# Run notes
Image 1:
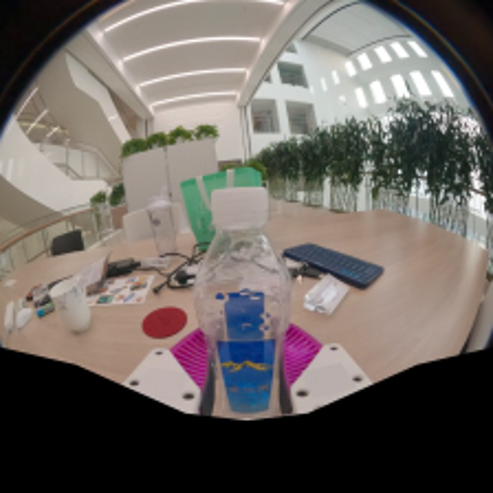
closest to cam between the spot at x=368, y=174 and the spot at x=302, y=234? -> It looks like the spot at x=302, y=234 is nearer.
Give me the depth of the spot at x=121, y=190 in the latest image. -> 8.9 feet from the camera.
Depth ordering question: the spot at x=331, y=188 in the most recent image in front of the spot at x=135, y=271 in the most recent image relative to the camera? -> no
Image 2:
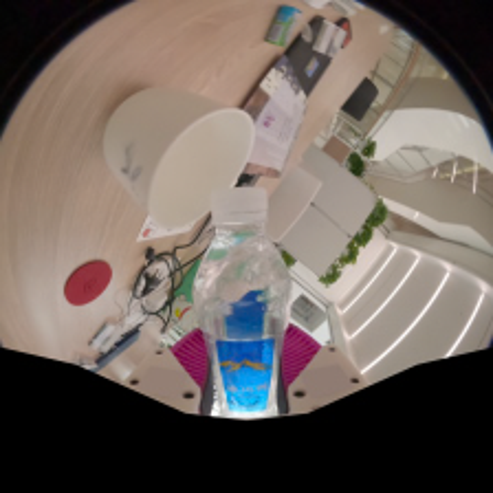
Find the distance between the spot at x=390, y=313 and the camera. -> The spot at x=390, y=313 sits about 15.1 feet away.
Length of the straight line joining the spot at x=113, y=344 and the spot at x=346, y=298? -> It's about 26.1 feet.
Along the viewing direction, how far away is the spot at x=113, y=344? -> I'd estimate 1.2 feet.
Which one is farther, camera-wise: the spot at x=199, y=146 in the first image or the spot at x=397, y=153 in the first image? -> I think the spot at x=199, y=146 in the first image.
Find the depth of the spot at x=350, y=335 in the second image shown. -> 17.6 feet or so.
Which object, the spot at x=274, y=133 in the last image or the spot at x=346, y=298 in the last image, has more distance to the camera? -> It would be the spot at x=346, y=298 in the last image.
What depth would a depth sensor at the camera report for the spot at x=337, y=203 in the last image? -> Looks like 8.5 feet.
